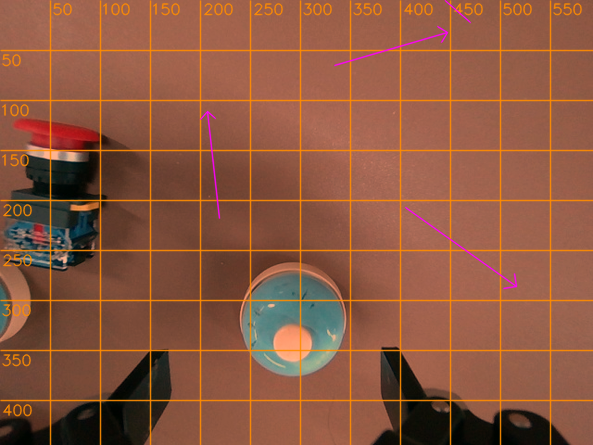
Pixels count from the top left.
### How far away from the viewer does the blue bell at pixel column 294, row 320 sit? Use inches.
7.3 inches

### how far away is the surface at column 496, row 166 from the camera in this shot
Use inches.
8.4 inches

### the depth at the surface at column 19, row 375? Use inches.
9.0 inches

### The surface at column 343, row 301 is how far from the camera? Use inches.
8.8 inches

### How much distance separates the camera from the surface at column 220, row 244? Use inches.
8.6 inches

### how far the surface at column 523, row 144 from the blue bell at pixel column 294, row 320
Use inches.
6.6 inches

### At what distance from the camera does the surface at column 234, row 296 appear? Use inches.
8.8 inches

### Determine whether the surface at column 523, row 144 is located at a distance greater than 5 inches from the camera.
yes

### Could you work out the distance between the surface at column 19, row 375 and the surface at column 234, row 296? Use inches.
5.9 inches

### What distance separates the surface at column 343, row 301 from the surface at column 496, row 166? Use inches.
4.8 inches

